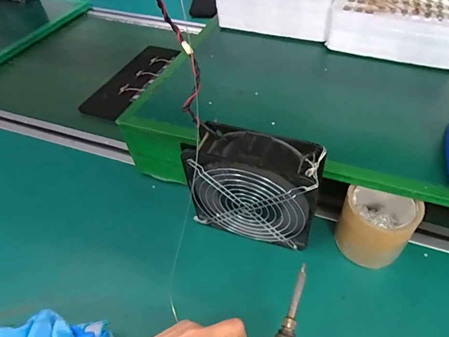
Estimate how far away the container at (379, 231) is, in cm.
41.9
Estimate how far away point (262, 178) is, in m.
0.381
